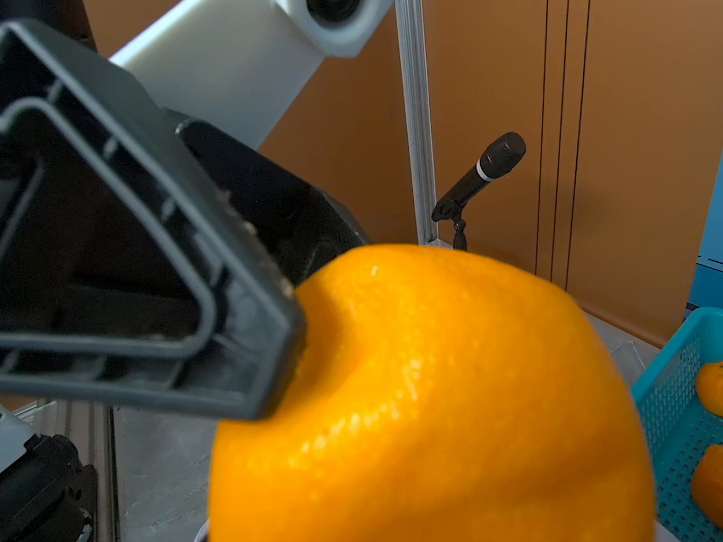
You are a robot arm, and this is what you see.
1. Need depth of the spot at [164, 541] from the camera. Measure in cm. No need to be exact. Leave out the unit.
51
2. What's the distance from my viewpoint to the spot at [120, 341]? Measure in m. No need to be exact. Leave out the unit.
0.06
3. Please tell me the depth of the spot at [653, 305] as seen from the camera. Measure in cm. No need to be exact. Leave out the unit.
58
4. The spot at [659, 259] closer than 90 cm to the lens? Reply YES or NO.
YES
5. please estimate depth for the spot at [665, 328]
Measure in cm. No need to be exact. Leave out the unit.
57
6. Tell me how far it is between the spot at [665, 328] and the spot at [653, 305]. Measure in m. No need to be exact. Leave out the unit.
0.04
